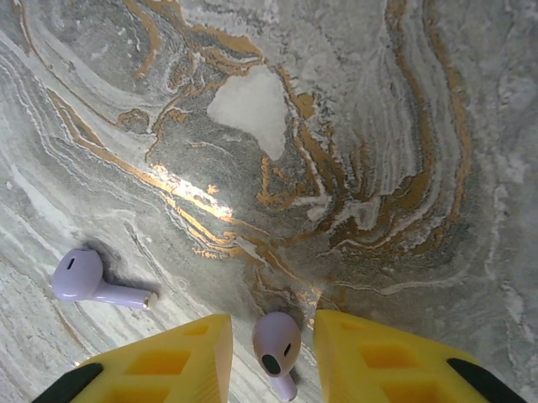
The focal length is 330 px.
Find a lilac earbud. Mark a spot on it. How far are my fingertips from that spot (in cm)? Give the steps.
Where the fingertips would meet: pixel (273, 326), depth: about 9.3 cm
Lilac earbud: pixel (277, 348), depth: about 8.2 cm
Ahead = object depth - fingertip depth = 8.2 - 9.3 = -1.1 cm
Right of the fingertips: about 0.1 cm
Down from the fingertips: about 0.1 cm
Straight-line distance = sqrt(ahead^2 + right^2 + down^2) = sqrt((-1.1)^2 + 0.1^2 + 0.1^2) = 1.1 cm
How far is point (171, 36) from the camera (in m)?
0.077
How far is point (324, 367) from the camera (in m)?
0.083
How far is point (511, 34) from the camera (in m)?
0.060
